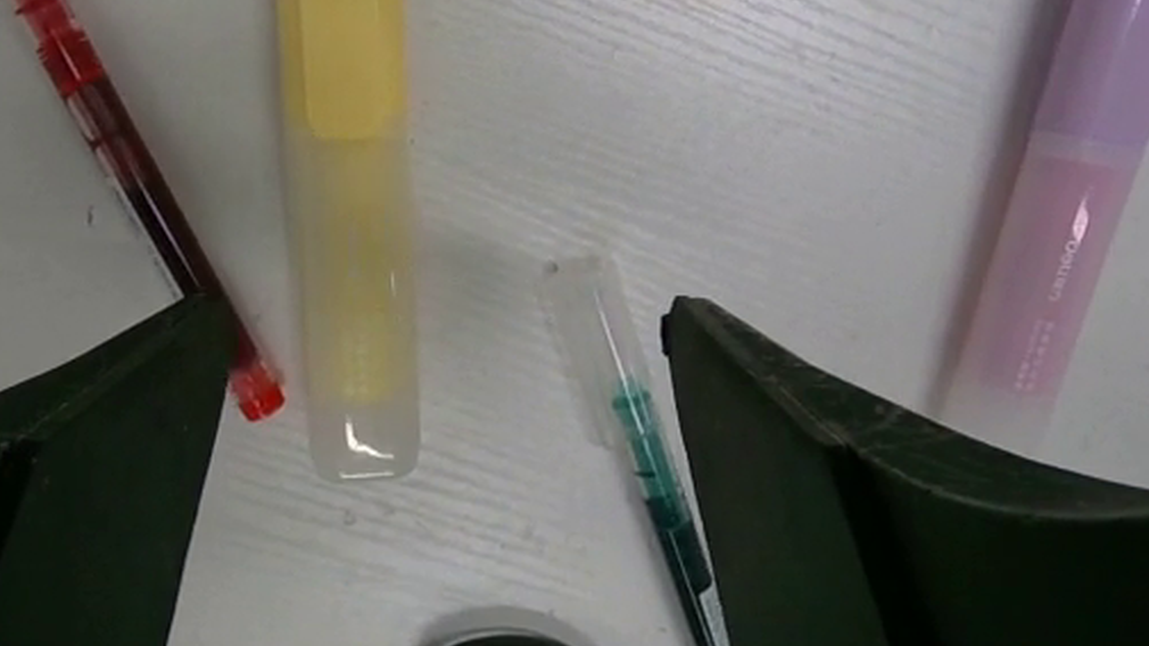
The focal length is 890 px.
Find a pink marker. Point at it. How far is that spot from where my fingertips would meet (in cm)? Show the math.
Where the fingertips would meet: at (446, 314), depth ≈ 14.9 cm
Pink marker: at (1136, 1), depth ≈ 18.0 cm
Ahead = object depth − fingertip depth = 18.0 − 14.9 = 3.1 cm
Right of the fingertips ≈ 14.0 cm
Down from the fingertips ≈ -6.1 cm
Total distance = √(ahead² + right² + down²) = √(3.1² + 14.0² + (-6.1)²) = 15.6 cm
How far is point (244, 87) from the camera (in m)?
0.177
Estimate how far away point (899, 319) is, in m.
0.205
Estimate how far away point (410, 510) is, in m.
0.201
